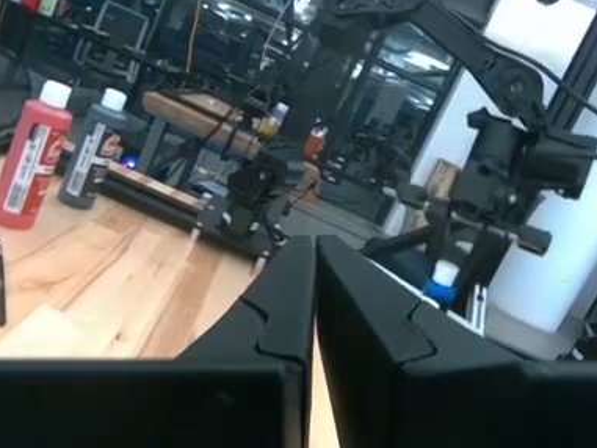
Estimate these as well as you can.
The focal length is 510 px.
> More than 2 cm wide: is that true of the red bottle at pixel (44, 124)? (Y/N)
Y
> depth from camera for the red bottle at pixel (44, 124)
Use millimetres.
532 mm
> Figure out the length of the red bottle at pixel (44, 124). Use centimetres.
16.5 cm
